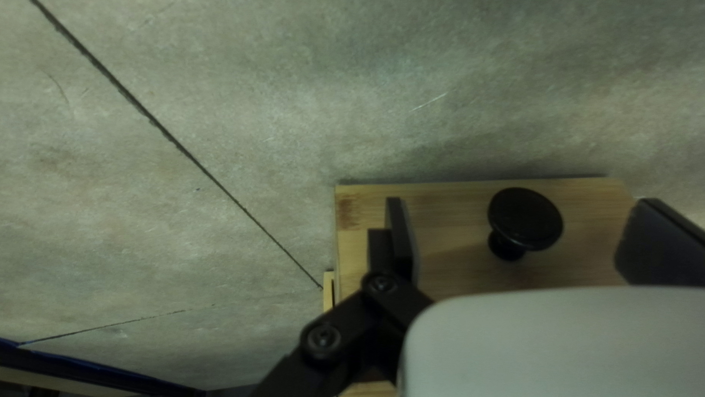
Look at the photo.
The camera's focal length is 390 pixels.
(1) From this photo, how wide is the knob at <525, 218>?
Solution: 30 mm
(2) What's the range from the camera to the knob at <525, 218>?
Solution: 162 mm
